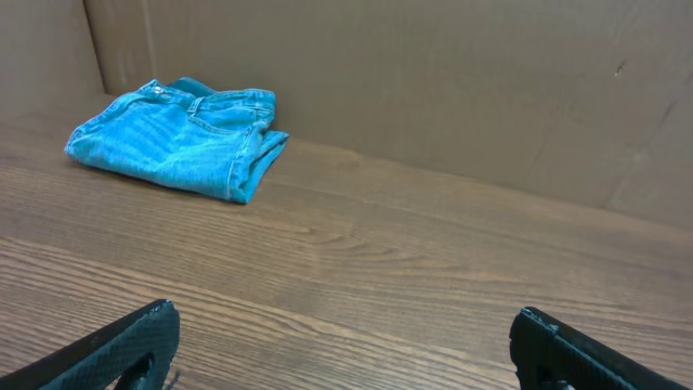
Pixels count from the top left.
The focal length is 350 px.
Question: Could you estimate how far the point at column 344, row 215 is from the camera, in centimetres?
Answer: roughly 44.5 centimetres

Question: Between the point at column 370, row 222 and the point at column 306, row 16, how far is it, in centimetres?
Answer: roughly 32.4 centimetres

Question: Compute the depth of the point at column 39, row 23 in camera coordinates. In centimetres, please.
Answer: roughly 52.0 centimetres

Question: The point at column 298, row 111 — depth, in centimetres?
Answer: roughly 59.9 centimetres

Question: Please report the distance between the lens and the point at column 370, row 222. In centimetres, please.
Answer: roughly 44.1 centimetres

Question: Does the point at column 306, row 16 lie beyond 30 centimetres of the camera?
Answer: yes

